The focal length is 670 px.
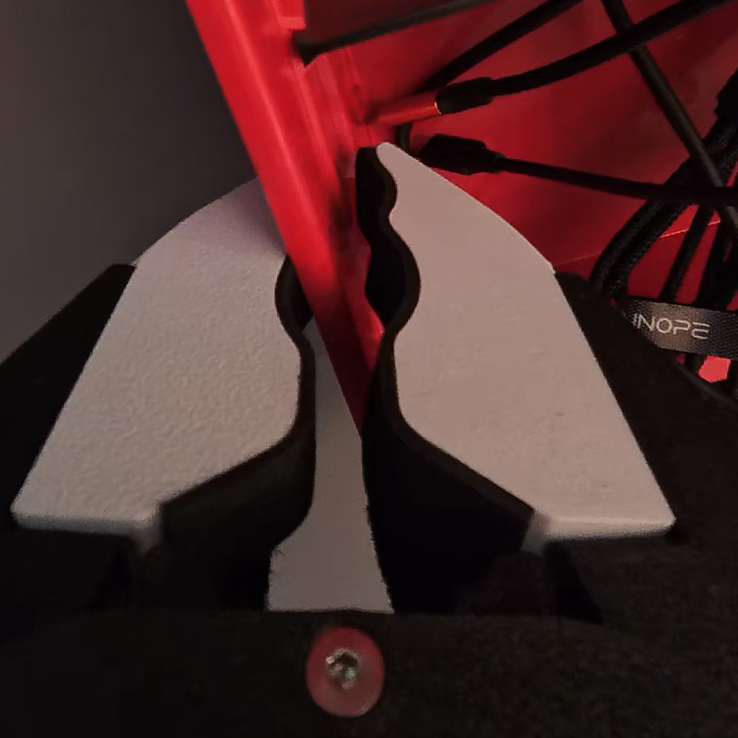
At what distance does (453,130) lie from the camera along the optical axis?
0.609 feet

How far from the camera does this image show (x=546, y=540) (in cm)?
6.9

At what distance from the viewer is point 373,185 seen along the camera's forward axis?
0.378 feet

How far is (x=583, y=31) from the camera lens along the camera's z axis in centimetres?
16.4

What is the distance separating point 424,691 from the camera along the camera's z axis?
0.183 feet

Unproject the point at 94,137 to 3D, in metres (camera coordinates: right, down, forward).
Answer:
(-0.079, -0.068, 0.180)

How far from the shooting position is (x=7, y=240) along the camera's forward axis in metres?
0.203

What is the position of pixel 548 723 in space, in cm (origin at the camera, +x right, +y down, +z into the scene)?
(1.2, 2.3, 5.5)

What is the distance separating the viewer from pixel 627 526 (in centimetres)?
7.0

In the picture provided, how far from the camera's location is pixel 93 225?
0.203 meters

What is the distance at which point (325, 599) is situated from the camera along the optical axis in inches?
15.45

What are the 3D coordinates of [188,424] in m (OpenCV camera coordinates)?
(-0.020, 0.005, 0.075)
